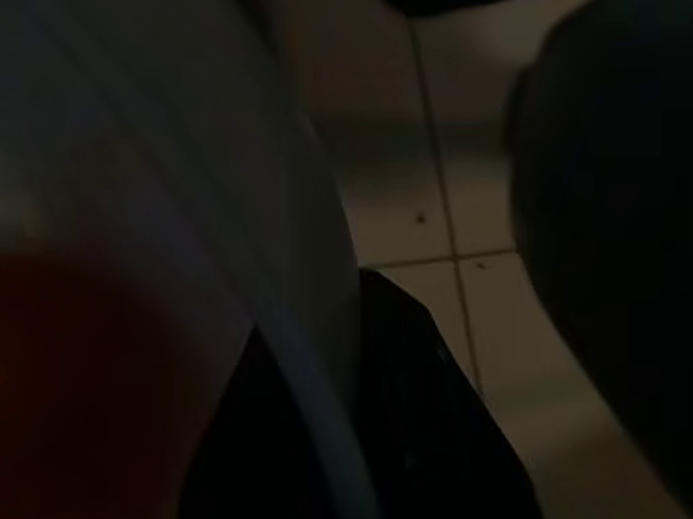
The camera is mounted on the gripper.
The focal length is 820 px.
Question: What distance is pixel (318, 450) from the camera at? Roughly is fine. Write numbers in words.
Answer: seventy-one millimetres

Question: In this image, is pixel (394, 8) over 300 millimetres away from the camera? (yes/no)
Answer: yes

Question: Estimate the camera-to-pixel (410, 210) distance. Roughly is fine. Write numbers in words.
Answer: seven hundred thirty millimetres

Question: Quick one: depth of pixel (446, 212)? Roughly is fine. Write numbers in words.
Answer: seven hundred twenty-two millimetres

